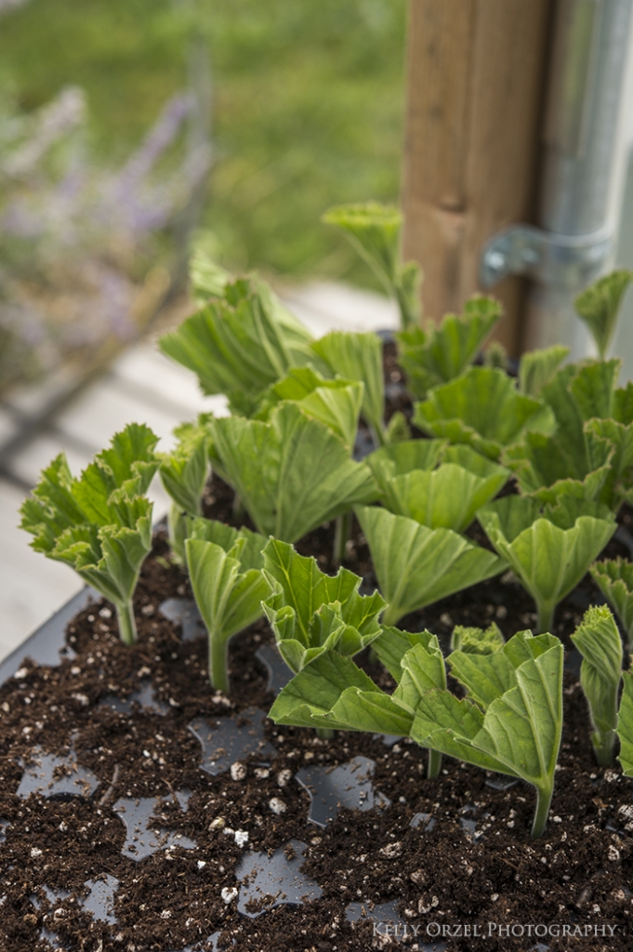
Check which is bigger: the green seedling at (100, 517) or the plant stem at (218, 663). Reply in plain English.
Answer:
The green seedling is bigger.
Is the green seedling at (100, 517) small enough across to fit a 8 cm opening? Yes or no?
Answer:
Yes
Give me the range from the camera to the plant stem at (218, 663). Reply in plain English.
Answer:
Looks like 46.8 cm.
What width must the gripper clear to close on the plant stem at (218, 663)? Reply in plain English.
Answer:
About 0.5 cm.
